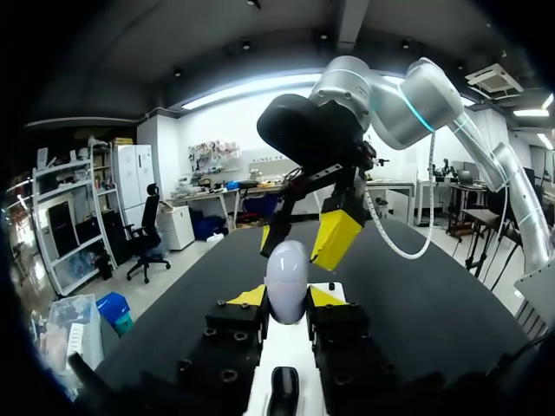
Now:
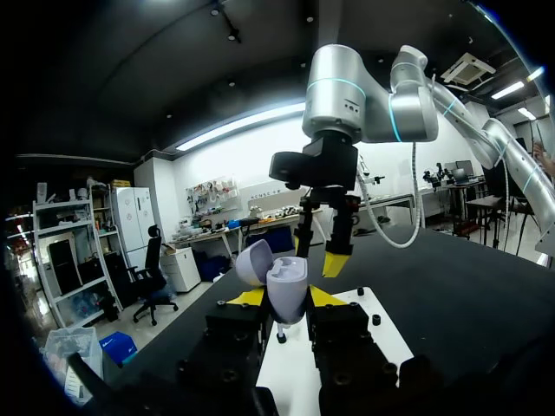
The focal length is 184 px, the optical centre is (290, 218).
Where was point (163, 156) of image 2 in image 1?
[168, 114]
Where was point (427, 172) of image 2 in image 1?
[432, 165]
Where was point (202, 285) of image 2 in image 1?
[195, 244]
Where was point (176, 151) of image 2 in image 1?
[182, 109]
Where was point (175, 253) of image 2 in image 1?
[172, 211]
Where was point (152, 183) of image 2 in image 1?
[154, 140]
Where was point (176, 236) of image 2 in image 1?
[174, 193]
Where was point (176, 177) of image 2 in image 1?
[179, 134]
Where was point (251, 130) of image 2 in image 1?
[260, 94]
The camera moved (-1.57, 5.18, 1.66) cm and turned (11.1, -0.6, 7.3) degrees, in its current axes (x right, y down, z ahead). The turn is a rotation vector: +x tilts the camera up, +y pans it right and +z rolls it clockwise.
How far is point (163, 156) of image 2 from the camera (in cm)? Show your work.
Same point in image 1: (168, 114)
Lens distortion: too large to triangulate
Estimated depth ≈ 306.0 cm
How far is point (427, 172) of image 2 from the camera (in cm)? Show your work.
Same point in image 1: (432, 165)
Lens distortion: too large to triangulate
Estimated depth ≈ 232.9 cm
